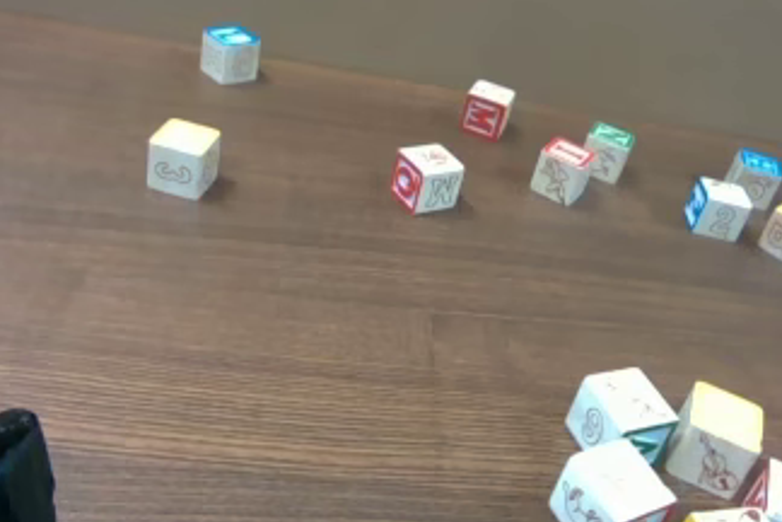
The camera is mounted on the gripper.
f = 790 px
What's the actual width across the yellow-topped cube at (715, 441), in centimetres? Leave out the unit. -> 3.2
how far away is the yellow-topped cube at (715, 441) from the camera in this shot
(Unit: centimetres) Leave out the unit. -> 31.7
